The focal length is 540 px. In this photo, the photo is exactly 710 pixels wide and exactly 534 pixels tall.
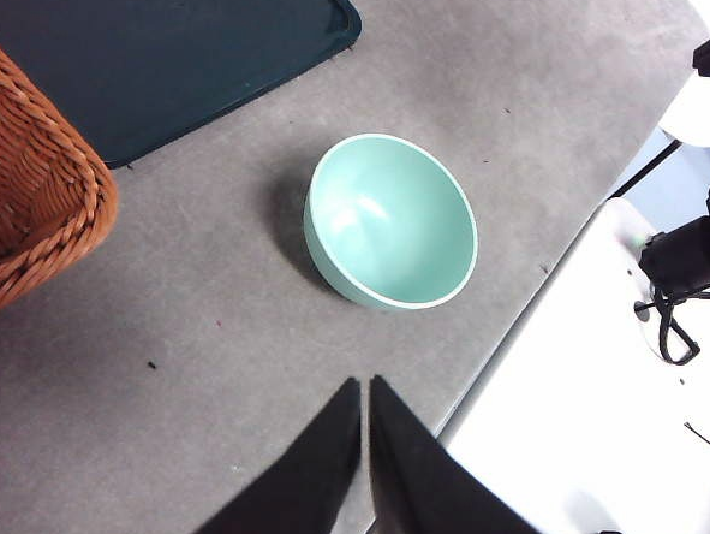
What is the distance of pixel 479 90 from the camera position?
511mm

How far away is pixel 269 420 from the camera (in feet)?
1.048

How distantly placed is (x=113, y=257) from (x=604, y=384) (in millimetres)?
378

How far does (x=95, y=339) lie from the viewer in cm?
29.5

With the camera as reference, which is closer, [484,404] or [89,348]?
[89,348]

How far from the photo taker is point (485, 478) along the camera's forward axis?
14.40 inches

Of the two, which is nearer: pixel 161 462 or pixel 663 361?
pixel 161 462

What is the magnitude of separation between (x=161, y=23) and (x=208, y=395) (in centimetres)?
25.4

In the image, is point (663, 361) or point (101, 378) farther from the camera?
point (663, 361)

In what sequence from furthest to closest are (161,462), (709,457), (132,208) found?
(709,457)
(132,208)
(161,462)

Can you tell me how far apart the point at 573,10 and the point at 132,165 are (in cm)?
55.0

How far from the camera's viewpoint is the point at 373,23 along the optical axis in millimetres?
478

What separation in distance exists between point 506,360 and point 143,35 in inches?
13.53

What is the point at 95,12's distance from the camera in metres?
0.359

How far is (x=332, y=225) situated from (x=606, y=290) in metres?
0.264

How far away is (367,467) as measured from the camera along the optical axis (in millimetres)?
334

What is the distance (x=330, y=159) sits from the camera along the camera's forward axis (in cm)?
34.9

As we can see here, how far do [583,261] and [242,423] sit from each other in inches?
13.07

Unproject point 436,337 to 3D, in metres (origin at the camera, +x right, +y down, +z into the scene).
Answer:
(0.059, 0.051, 0.392)

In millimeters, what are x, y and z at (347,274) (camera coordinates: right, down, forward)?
(-4, 5, 319)

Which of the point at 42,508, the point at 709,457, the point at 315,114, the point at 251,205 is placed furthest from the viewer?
the point at 709,457

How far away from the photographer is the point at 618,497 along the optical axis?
16.06 inches

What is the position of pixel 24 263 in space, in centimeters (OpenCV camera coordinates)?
(-14.0, -0.1, 23.6)
